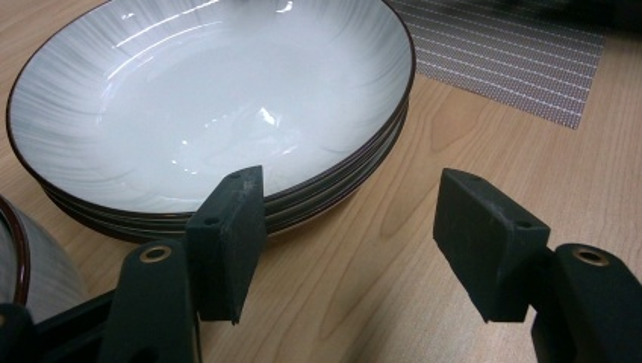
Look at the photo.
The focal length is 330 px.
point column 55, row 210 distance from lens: 16.2 cm
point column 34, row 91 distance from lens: 14.6 cm
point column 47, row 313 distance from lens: 8.0 cm
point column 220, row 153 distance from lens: 16.5 cm
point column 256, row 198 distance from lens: 8.9 cm
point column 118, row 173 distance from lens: 14.4 cm
